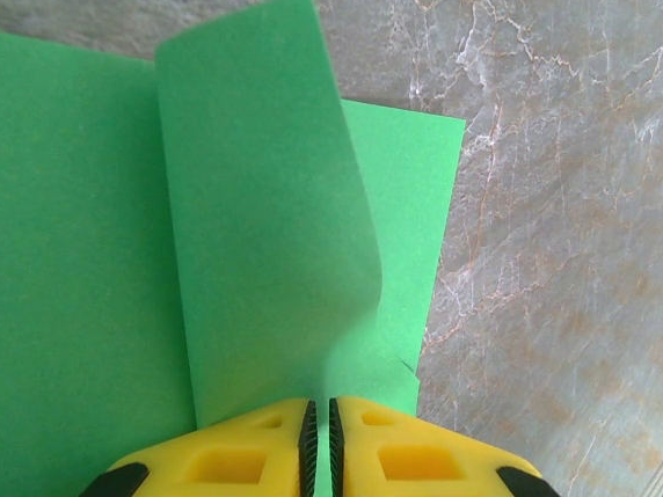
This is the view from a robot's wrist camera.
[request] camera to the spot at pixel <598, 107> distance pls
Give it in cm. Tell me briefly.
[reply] 15.8 centimeters.
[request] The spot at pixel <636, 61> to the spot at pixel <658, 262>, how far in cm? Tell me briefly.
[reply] Best guess: 14.8 centimeters.
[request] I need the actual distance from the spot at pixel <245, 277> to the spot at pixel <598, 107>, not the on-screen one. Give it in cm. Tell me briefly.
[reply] Best guess: 14.6 centimeters.
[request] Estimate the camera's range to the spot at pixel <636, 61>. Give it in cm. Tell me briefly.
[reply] About 17.3 centimeters from the camera.
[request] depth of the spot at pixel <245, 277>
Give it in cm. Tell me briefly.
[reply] Somewhere near 7.3 centimeters.
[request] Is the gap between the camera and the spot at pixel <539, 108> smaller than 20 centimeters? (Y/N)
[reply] Y
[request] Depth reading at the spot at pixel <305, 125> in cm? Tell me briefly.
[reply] Roughly 7.4 centimeters.
